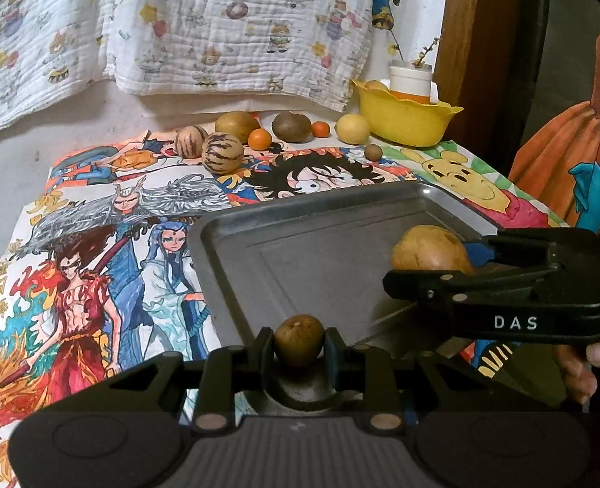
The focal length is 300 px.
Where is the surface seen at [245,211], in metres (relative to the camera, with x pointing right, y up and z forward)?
(-0.050, 0.030, 0.269)

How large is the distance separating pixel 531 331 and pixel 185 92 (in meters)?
0.48

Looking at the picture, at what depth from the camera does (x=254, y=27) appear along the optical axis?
0.39 meters

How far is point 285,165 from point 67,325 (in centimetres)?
31.7

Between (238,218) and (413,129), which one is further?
(413,129)

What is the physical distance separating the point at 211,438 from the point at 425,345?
0.17 metres

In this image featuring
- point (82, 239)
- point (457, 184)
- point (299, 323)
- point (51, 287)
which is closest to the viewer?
point (299, 323)

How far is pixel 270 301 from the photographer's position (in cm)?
20.2

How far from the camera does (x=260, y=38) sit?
409mm

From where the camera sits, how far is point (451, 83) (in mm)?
527

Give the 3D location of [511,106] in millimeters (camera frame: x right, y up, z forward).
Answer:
(559, 376, 577)

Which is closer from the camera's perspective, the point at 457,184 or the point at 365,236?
the point at 365,236

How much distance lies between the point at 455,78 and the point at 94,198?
0.70m

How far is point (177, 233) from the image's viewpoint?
245 millimetres

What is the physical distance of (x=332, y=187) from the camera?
1.139ft

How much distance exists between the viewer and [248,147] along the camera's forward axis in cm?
43.8

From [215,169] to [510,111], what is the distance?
0.76 meters

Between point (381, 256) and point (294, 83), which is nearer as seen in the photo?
point (381, 256)

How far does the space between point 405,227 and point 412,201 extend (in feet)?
0.22

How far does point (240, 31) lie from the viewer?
0.39 meters

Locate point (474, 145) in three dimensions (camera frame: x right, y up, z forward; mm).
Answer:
(455, 265, 652)

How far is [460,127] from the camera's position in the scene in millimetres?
587

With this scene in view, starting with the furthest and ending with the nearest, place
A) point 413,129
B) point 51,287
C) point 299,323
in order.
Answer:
point 413,129 > point 51,287 > point 299,323
